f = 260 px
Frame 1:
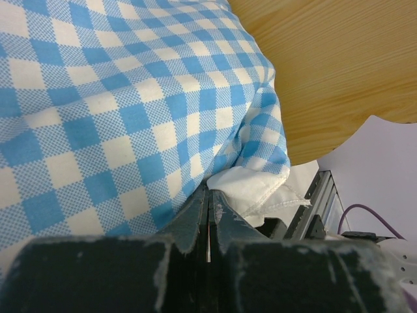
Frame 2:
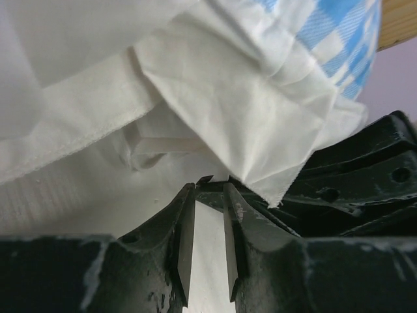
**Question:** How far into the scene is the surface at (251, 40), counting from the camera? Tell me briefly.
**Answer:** Roughly 7.0 centimetres from the viewpoint.

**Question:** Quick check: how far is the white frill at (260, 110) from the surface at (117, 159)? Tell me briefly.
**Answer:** 9.5 centimetres or so.

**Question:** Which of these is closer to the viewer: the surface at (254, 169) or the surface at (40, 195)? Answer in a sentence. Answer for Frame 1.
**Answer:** That would be the surface at (40, 195).

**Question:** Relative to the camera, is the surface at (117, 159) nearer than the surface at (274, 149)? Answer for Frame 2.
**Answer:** no

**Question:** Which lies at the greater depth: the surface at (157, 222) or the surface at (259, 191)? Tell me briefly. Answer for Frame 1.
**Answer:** The surface at (259, 191), I'd say.

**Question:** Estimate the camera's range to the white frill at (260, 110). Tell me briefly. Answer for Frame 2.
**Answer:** 9.2 centimetres, roughly.

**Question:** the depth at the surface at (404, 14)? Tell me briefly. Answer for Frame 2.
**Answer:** Somewhere near 13.3 centimetres.

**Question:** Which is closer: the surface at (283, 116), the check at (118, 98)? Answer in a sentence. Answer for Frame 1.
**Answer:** It's the check at (118, 98).

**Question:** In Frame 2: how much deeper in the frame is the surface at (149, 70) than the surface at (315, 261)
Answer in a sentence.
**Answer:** I'd say 4.8 centimetres.

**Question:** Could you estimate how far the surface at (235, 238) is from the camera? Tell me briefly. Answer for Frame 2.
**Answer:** Close to 7.9 centimetres.

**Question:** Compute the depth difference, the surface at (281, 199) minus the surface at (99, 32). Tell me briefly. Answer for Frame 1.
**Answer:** Estimated 6.3 centimetres.

